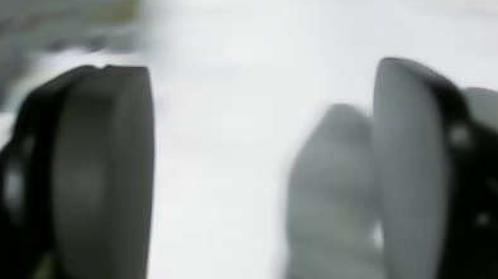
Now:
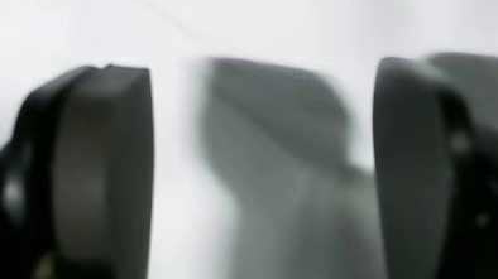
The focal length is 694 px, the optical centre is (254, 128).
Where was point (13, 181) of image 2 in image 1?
on the gripper
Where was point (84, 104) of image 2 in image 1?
on the gripper
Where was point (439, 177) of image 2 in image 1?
on the gripper
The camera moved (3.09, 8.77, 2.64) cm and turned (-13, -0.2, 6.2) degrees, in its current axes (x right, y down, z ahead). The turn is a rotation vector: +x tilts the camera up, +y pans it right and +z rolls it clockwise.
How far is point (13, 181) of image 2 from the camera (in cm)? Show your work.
Same point in image 1: it moves with the camera, so can't triangulate
Depth ≈ 8.2 cm
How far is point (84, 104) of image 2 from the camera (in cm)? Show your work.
Same point in image 1: it moves with the camera, so can't triangulate
Depth ≈ 8.7 cm
